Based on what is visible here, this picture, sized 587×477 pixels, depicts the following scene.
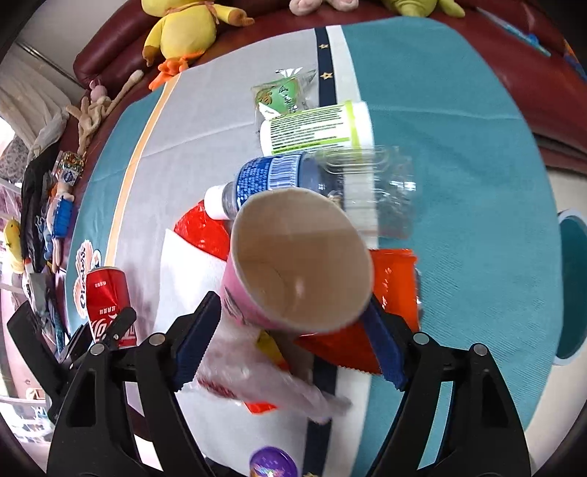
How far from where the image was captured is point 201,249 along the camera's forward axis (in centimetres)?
17.9

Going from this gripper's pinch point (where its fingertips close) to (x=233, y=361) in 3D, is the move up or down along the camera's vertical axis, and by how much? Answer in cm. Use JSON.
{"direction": "down", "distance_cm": 4.2}

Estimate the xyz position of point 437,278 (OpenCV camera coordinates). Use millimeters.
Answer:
(114, 32, 145)

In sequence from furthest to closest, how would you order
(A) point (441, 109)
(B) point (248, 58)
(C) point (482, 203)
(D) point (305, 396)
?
1. (B) point (248, 58)
2. (A) point (441, 109)
3. (C) point (482, 203)
4. (D) point (305, 396)

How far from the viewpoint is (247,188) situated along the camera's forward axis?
0.144 metres

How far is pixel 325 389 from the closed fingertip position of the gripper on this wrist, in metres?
0.094

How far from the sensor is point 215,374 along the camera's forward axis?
0.120m

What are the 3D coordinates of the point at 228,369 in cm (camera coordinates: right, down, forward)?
(-3.8, 8.3, 12.0)

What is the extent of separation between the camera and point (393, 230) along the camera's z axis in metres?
0.166

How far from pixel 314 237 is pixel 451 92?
246mm

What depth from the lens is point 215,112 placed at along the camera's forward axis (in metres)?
0.274

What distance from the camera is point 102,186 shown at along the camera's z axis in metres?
0.373

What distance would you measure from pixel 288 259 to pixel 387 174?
0.396 ft

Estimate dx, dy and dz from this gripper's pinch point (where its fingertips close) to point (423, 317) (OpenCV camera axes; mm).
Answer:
(100, 24, 12)

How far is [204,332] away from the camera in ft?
0.286

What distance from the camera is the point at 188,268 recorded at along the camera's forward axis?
0.586 ft

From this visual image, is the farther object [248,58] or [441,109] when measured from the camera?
[248,58]

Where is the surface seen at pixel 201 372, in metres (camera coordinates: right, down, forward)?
(-0.058, 0.090, 0.121)

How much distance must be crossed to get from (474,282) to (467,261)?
0.060 ft

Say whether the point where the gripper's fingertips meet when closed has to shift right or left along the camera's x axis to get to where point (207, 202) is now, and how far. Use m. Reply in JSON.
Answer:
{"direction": "left", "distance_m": 0.070}

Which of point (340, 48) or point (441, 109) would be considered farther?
point (340, 48)

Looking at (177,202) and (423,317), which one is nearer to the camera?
(423,317)

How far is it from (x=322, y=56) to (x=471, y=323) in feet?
1.184

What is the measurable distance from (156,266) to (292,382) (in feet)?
0.696

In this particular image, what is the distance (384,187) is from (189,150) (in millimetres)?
247

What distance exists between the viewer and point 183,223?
0.197m

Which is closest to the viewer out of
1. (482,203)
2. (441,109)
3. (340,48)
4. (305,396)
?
(305,396)
